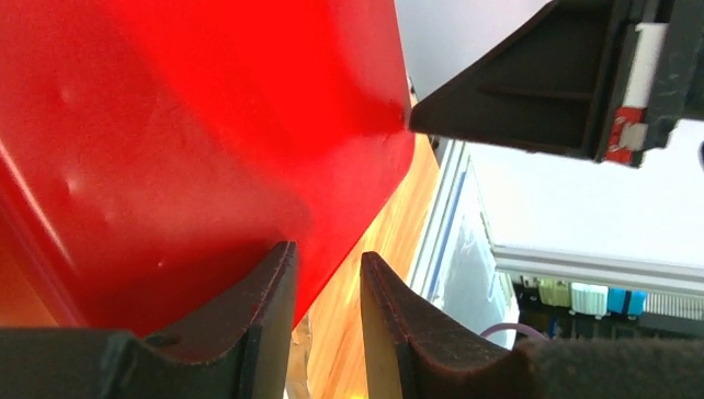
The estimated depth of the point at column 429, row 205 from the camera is 0.47 m.
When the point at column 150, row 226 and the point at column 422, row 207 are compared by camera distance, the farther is the point at column 422, row 207.
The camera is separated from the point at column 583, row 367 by 0.03 m.
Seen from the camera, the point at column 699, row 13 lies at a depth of 0.16 m.
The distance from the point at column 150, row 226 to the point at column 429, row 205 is 0.38 m.
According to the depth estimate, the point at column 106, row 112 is 0.10 m from the camera.
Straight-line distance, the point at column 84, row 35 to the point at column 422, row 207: 0.38 m.
